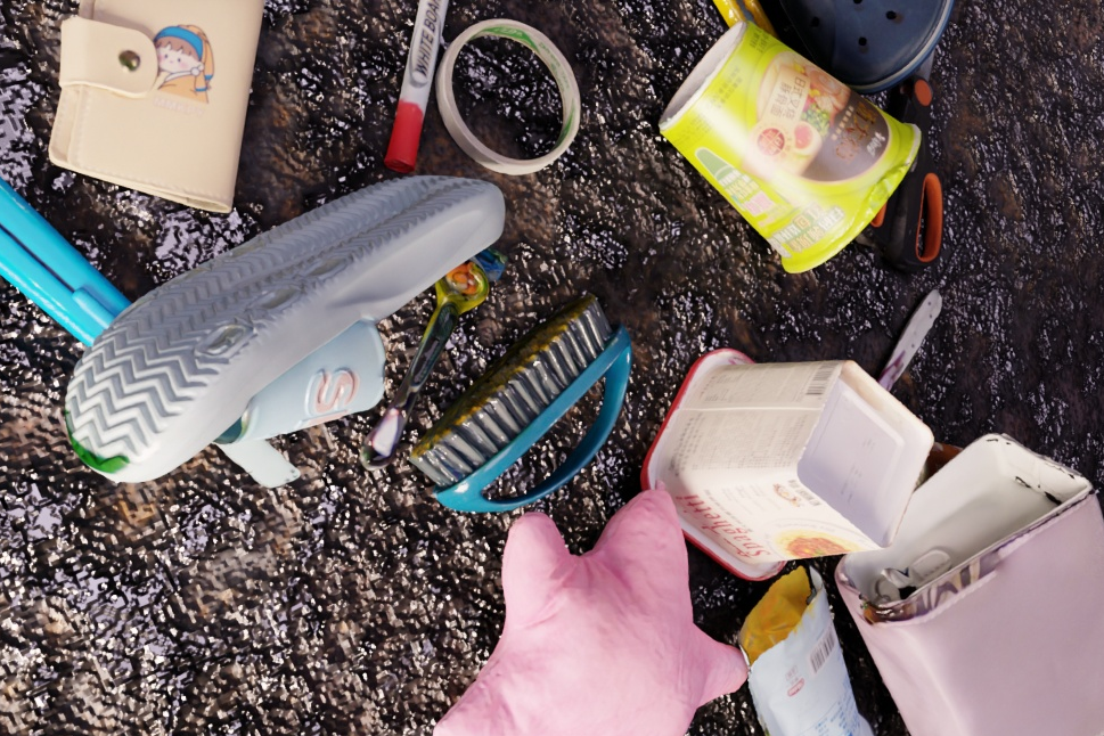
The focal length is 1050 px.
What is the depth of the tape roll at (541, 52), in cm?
58.9
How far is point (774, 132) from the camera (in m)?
0.570
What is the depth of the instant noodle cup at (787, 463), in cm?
58.9
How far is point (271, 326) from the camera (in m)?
0.447
